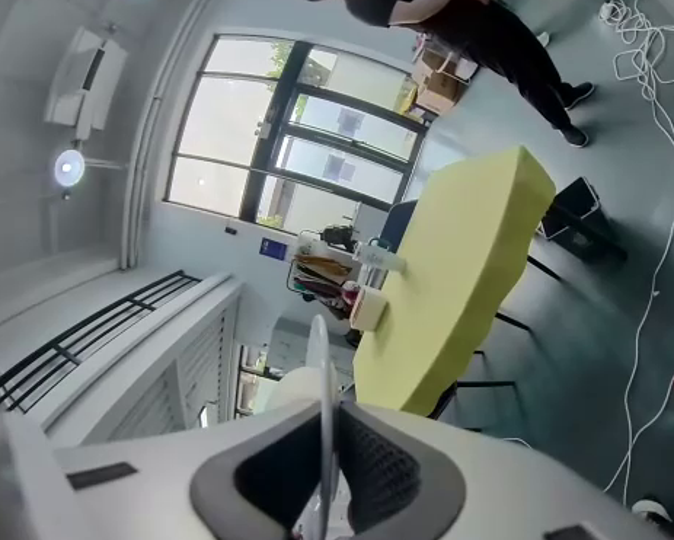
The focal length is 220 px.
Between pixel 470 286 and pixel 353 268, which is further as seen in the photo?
pixel 353 268

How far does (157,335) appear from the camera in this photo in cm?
192.6

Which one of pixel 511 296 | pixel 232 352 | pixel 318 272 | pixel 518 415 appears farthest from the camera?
pixel 232 352

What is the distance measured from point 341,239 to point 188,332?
2.411m

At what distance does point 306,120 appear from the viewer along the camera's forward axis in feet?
11.619

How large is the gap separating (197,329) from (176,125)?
388.2 cm

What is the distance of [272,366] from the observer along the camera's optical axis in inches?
151.03

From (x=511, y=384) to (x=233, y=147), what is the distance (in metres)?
4.830

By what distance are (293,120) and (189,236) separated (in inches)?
109.88

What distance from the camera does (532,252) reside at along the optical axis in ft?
3.282

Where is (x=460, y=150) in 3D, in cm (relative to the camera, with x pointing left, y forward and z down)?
(-137.8, 219.3, -138.1)

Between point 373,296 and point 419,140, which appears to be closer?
point 373,296

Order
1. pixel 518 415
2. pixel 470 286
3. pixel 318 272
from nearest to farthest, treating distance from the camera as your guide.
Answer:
pixel 470 286 < pixel 518 415 < pixel 318 272

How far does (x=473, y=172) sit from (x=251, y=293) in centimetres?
396.1

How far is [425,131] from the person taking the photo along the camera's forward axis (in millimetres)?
3524

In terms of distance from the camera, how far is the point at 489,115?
67.30 inches

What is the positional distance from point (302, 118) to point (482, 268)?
4150 mm

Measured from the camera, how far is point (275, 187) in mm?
3835

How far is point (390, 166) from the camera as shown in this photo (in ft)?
12.169

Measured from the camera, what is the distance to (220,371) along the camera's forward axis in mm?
4289

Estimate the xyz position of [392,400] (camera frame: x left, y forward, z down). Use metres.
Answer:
(-0.198, 0.684, 0.461)

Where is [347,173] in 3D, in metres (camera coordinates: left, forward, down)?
(-0.175, 3.776, -1.691)

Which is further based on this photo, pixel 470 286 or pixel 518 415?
pixel 518 415
